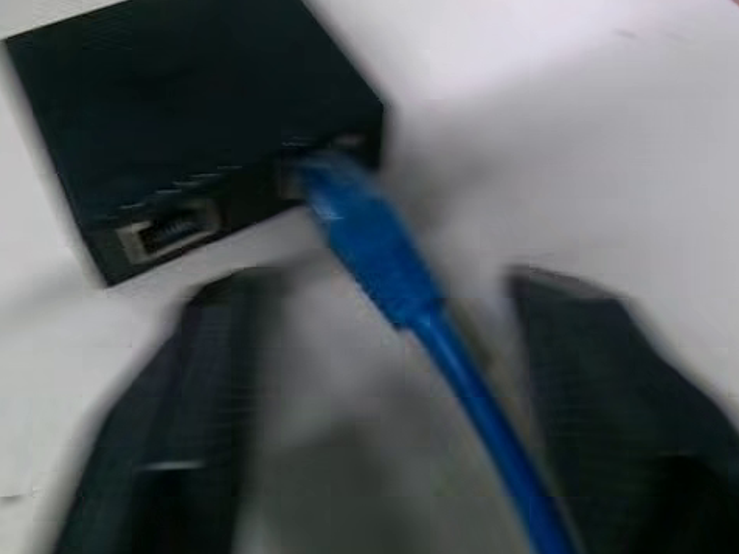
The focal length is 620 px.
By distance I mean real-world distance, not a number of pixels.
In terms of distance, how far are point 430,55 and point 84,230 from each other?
0.259 feet

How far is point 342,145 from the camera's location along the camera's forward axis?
10.3 cm

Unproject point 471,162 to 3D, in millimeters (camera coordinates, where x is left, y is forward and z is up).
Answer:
(-19, 117, 22)

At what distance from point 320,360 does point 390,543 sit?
0.097 ft

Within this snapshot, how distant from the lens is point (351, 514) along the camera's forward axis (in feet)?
0.293

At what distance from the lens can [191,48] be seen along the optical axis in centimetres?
10.3

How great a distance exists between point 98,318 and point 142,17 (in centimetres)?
5.4

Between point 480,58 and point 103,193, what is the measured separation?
8.2cm

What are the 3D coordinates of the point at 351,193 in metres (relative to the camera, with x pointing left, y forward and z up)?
(0.003, 0.093, 0.013)

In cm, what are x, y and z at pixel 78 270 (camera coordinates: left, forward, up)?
(4.9, 10.0, 0.1)

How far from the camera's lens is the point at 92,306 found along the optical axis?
0.098 meters

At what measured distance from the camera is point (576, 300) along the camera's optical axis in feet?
0.293

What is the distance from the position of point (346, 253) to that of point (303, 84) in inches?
1.27

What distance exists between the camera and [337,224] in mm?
91

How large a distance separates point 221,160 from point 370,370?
41mm

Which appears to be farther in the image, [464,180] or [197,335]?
[464,180]

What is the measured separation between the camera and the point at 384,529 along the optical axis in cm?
8.9

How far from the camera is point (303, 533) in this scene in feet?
0.285

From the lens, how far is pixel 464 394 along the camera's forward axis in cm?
8.6
